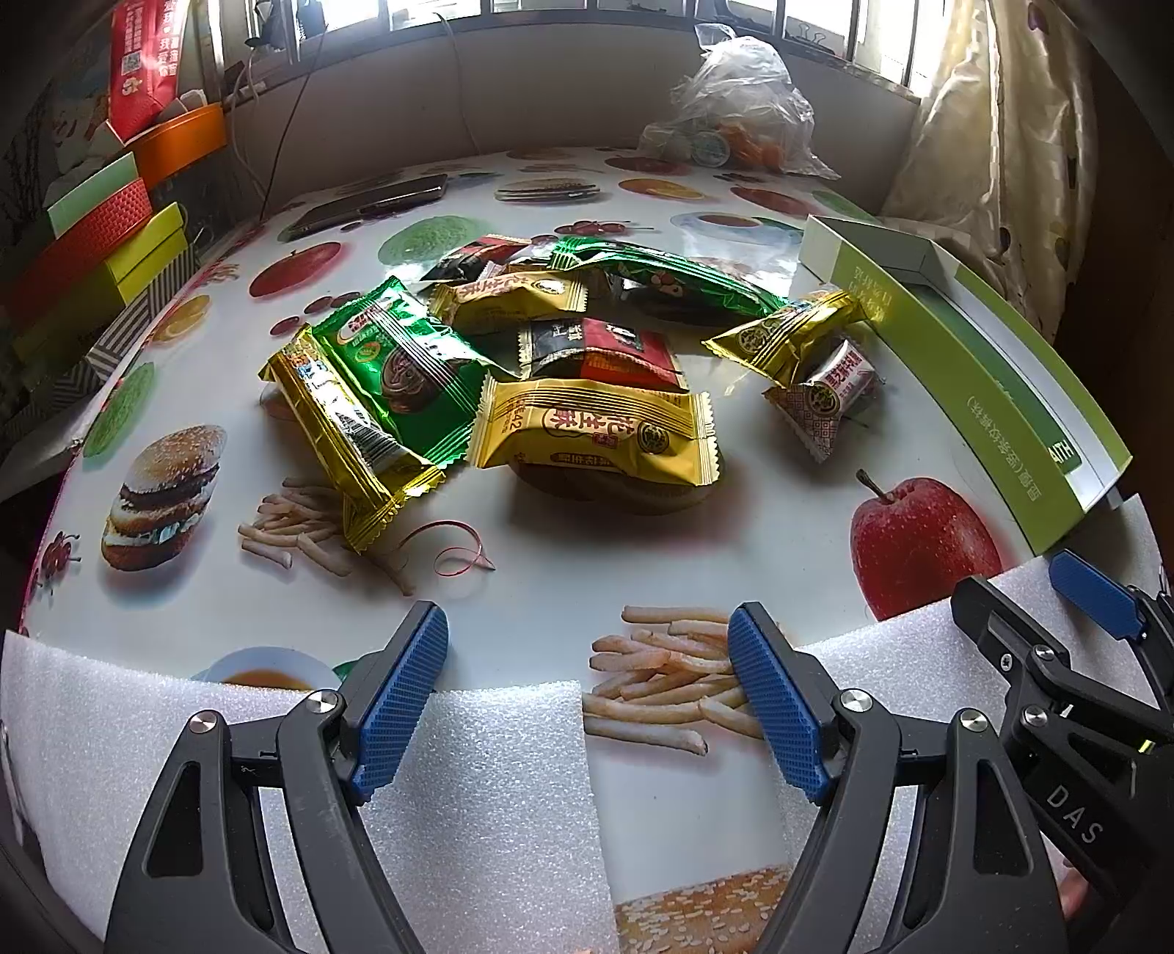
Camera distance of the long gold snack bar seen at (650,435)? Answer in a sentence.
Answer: From the lens, the long gold snack bar seen at (650,435) is about 0.141 meters away.
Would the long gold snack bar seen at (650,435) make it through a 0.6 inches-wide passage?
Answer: no
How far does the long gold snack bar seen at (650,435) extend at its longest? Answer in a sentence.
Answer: The object referred to as the long gold snack bar seen at (650,435) is roughly 0.079 meters long.
